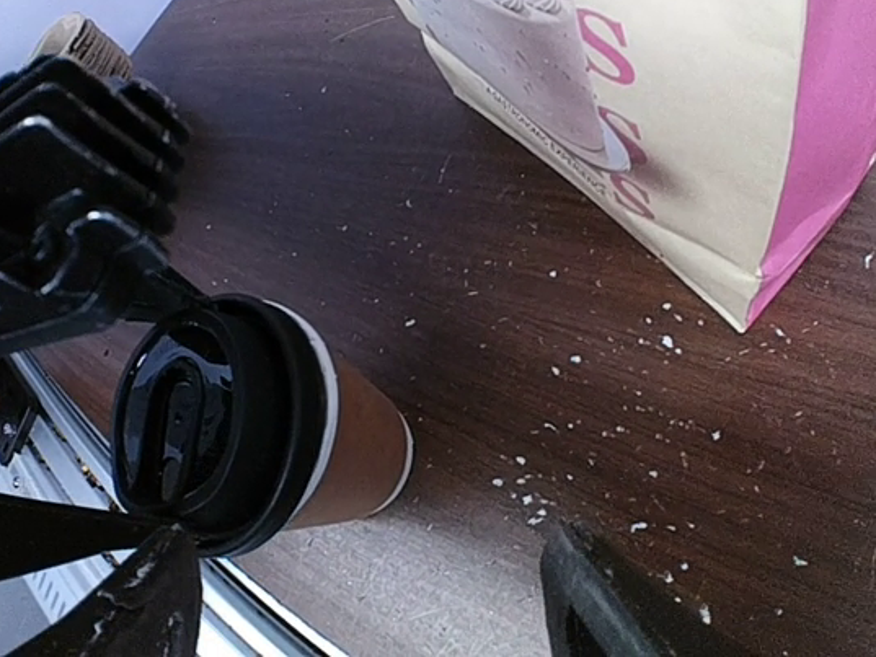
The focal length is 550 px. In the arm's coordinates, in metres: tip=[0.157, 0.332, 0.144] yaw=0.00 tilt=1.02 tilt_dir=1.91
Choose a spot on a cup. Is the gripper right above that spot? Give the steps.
Cup: pixel (250, 432)
Spot straight below the gripper: (531, 543)
Error right in the image ≈ -0.047 m
Error up in the image ≈ 0.033 m
Image right, in the arm's axes = (cos(yaw), sin(yaw)) = (cos(0.00), sin(0.00)) = (1.000, 0.000)
Image up, in the arm's axes = (-sin(yaw), cos(yaw)) = (0.000, 1.000)
Move = error right × image right + error up × image up = -0.047 × (1.000, 0.000) + 0.033 × (0.000, 1.000) = (-0.047, 0.033) m
Goal = tip + move = (0.157, 0.332) + (-0.047, 0.033) = (0.110, 0.365) m
Length of the move = √((-0.047)² + 0.033²) = 0.057 m
Lined up (within 0.02 m)? 0.057 ≥ 0.02, so no
